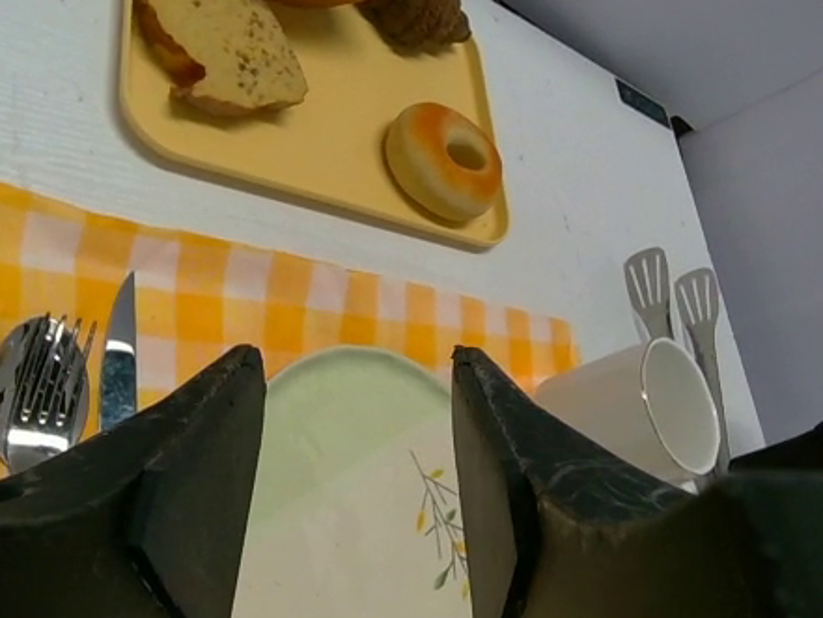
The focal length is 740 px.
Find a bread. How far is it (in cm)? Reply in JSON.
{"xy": [206, 25], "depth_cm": 42.0}
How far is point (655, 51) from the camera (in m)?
0.808
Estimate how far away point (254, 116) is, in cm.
45.2
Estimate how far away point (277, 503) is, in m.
0.361
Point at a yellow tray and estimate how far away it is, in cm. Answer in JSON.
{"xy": [314, 152], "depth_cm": 47.5}
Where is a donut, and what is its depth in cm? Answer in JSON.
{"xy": [443, 159], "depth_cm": 49.8}
